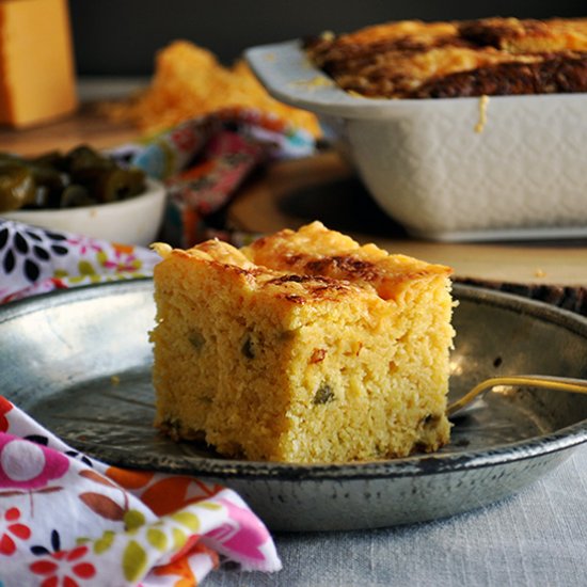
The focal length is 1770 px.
(1) Looking at the picture, what's the actual width of the slice of cornbread seen at column 302, row 348 in centimetres?
Solution: 6.6
